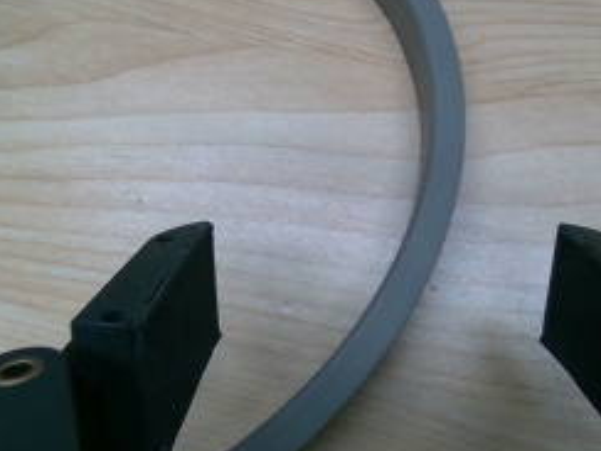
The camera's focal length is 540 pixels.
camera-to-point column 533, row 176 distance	5 inches
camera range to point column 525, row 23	6 inches
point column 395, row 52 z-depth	6 inches
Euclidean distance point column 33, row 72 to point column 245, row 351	4 inches
